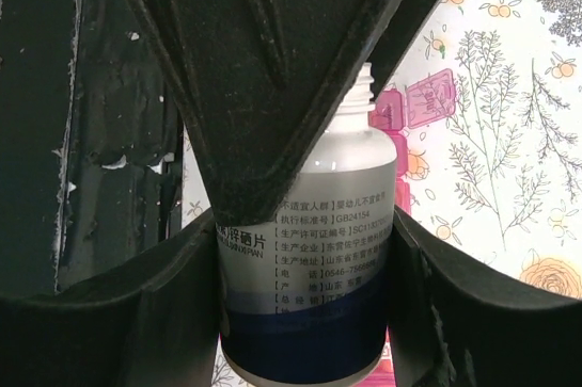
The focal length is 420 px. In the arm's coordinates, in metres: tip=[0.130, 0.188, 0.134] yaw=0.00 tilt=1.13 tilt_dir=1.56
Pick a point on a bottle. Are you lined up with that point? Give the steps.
Bottle: at (303, 274)
Spot straight below the gripper: (306, 210)
Error right in the image ≈ -0.001 m
Error up in the image ≈ -0.021 m
Image right, in the arm's axes = (cos(yaw), sin(yaw)) = (cos(0.00), sin(0.00)) = (1.000, 0.000)
Image up, in the arm's axes = (-sin(yaw), cos(yaw)) = (0.000, 1.000)
Move = error right × image right + error up × image up = -0.001 × (1.000, 0.000) + (-0.021) × (0.000, 1.000) = (-0.001, -0.021) m
Goal = tip + move = (0.130, 0.188) + (-0.001, -0.021) = (0.129, 0.167) m
Length of the move = √((-0.001)² + (-0.021)²) = 0.021 m
Lined up (within 0.02 m)? 0.021 ≥ 0.02, so no
